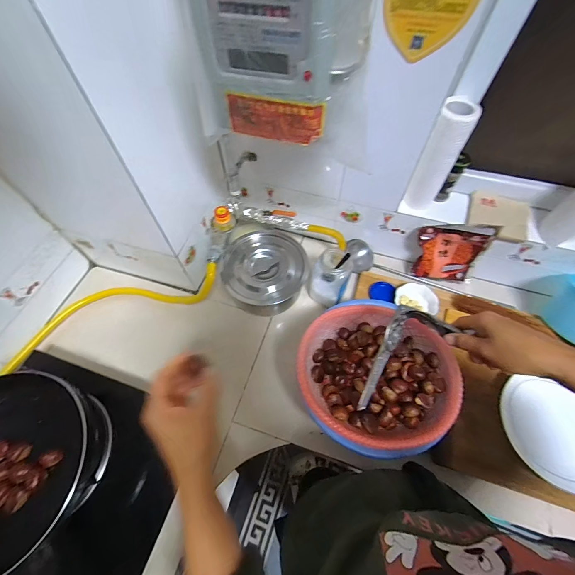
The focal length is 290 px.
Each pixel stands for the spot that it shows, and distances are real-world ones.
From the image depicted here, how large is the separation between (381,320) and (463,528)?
344 millimetres

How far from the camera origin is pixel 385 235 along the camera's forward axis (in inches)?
35.53

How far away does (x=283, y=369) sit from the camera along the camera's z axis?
0.675 meters

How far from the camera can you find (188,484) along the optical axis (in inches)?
11.59

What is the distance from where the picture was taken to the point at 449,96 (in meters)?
0.528

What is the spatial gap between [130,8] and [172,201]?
0.955ft

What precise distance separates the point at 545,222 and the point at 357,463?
0.689 metres

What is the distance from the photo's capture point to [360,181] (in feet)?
2.087

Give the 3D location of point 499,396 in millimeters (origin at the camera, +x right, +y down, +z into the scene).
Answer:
(390, 201, 536)

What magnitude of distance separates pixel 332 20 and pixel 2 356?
2.802ft

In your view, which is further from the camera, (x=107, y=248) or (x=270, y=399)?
(x=107, y=248)

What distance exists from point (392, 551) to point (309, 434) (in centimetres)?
34.3

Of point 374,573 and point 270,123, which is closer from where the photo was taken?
point 374,573

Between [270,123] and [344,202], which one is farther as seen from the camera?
[344,202]

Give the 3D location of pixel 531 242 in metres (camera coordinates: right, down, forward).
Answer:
(0.514, -0.095, 0.613)

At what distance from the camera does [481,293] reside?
0.783m

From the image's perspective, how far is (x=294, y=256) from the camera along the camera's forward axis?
67.0 centimetres

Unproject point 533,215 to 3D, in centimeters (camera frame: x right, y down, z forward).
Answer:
(52.5, -15.3, 62.1)

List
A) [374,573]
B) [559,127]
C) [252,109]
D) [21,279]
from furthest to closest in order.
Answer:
[21,279] → [559,127] → [252,109] → [374,573]

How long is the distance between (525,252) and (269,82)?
65.7cm

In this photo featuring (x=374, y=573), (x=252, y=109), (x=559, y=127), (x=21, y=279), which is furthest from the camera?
(x=21, y=279)

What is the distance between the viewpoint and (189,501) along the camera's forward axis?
291 mm

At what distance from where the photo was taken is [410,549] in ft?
0.846
